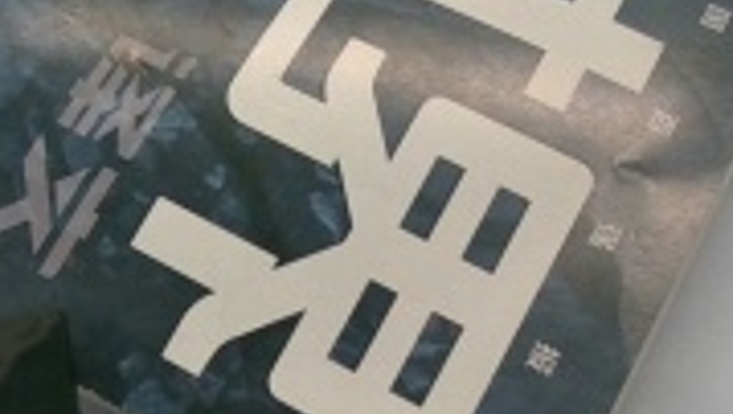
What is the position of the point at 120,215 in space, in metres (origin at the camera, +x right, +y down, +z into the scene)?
(-0.026, 0.001, 0.097)

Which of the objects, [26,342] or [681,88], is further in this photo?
[681,88]

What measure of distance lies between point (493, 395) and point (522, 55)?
3.8cm

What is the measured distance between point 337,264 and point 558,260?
0.89 inches

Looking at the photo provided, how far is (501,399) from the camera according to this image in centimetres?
8.5

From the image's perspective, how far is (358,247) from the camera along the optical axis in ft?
0.30

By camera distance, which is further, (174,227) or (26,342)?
(174,227)

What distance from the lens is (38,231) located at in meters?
0.10

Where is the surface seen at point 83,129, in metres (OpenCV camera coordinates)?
(-0.031, -0.008, 0.101)

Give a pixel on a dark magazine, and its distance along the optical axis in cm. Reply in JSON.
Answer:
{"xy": [350, 104], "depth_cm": 9.8}

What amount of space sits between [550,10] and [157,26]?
0.04 m

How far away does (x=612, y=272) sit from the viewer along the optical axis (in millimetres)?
88

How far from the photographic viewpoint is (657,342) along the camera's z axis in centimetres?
10.2

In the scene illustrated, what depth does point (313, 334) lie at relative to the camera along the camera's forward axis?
90mm

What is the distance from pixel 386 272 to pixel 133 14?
0.04m

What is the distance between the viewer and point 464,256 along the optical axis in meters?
0.09

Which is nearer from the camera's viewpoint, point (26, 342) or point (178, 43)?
point (26, 342)

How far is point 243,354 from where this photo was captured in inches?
3.56
